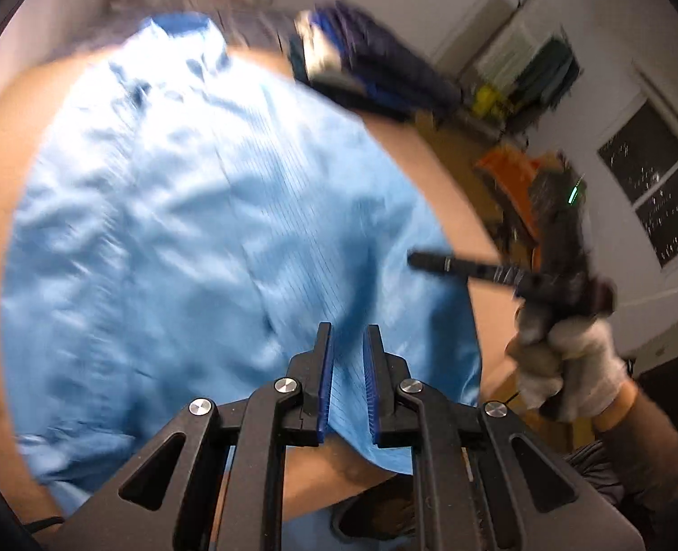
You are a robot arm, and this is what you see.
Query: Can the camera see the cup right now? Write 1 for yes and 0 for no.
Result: 0
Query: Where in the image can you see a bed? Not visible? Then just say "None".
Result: None
